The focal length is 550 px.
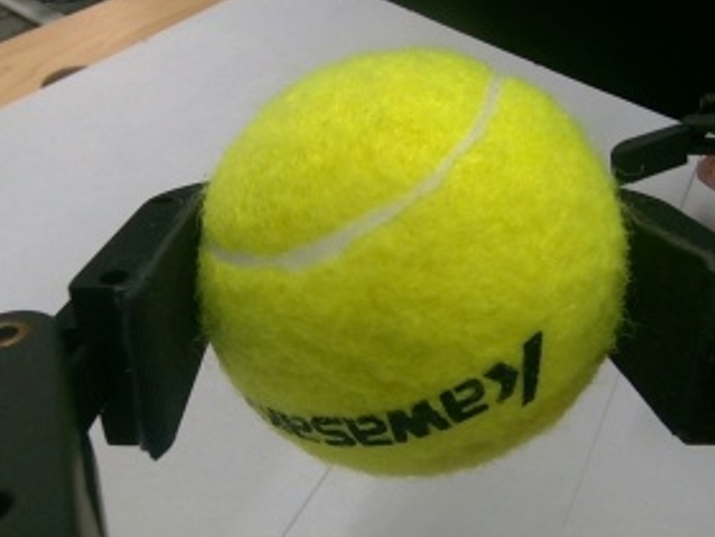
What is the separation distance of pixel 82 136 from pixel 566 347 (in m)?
0.340

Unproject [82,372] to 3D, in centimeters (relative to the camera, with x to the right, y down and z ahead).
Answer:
(-3.8, 1.5, 7.7)

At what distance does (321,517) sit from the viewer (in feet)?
0.708

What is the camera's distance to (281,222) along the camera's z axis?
0.079 metres

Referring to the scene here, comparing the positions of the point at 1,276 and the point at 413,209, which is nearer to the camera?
the point at 413,209

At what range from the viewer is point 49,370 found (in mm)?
66

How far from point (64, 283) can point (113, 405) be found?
0.703ft

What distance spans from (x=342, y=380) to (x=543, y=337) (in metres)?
0.029

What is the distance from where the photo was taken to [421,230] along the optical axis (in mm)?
72

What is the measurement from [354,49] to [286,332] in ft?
1.370

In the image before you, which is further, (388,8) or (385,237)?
(388,8)

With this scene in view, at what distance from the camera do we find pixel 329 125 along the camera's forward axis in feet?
0.254

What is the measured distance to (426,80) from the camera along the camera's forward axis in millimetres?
81

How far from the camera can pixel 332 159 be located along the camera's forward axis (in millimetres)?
76

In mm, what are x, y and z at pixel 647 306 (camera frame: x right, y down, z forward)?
(49, 6, 93)

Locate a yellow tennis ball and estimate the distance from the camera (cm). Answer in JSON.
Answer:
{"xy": [408, 258], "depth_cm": 7.3}

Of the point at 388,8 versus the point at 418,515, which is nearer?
the point at 418,515

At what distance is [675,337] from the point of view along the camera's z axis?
0.281 ft
